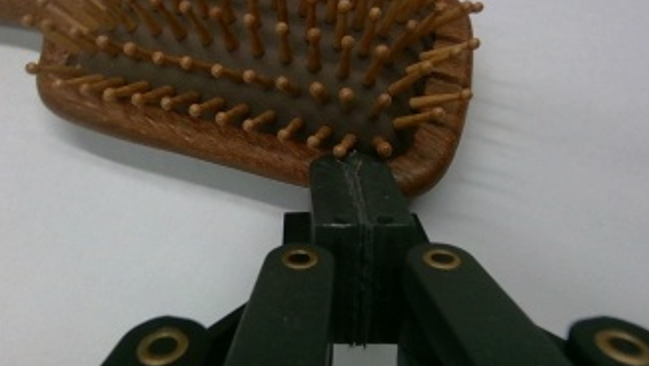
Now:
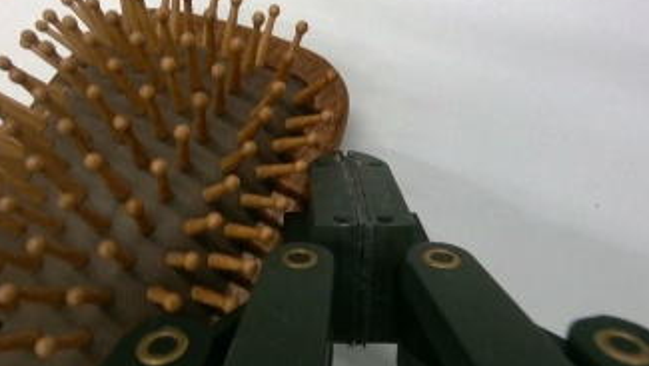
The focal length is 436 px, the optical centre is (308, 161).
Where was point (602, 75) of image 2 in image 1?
out of view
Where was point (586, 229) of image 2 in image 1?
out of view
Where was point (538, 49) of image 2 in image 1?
out of view
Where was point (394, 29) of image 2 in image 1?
out of view
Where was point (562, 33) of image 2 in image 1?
out of view
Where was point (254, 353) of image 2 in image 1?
on the gripper
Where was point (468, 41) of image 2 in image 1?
out of view
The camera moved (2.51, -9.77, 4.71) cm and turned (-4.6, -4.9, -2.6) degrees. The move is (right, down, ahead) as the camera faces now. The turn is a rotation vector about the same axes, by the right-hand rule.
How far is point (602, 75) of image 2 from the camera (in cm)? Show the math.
Match in image 1: out of view, so can't triangulate
Estimated depth ≈ 12.9 cm
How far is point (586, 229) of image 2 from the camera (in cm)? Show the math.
Match in image 1: out of view, so can't triangulate
Estimated depth ≈ 10.9 cm
